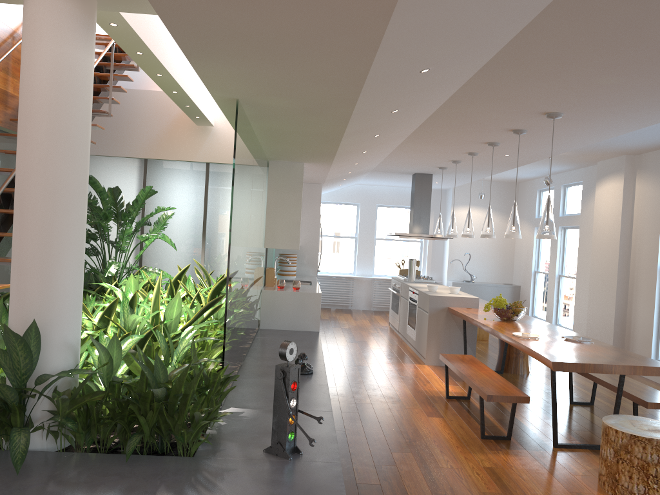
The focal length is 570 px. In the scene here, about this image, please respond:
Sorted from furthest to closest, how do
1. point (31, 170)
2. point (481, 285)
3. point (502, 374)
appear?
point (481, 285)
point (502, 374)
point (31, 170)

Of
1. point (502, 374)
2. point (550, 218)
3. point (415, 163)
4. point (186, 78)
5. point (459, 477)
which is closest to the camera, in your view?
point (459, 477)

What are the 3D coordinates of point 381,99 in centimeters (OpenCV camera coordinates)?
(32, -92, 354)

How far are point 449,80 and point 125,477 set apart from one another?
2.82 meters

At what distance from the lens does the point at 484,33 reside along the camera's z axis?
2.67 meters

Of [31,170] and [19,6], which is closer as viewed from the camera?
[31,170]

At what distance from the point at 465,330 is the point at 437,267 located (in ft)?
16.9

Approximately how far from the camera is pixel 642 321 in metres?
6.90

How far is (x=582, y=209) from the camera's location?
854cm

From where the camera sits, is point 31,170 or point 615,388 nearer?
point 31,170

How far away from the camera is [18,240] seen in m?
2.71

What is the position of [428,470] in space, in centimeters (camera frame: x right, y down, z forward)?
(63, 143, 366)

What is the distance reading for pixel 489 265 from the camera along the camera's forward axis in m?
11.2

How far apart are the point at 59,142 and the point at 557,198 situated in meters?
8.41

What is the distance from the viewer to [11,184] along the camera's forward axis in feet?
15.1

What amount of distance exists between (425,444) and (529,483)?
800 mm

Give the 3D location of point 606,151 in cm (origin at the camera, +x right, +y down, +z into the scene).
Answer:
(343, -119, 710)

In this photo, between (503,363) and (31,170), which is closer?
(31,170)

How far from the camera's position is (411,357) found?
7.17m

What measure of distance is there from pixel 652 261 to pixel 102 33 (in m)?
7.88

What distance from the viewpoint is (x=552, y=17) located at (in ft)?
8.62

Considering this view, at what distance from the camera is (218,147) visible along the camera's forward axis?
6.95 m

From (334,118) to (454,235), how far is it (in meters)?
3.83
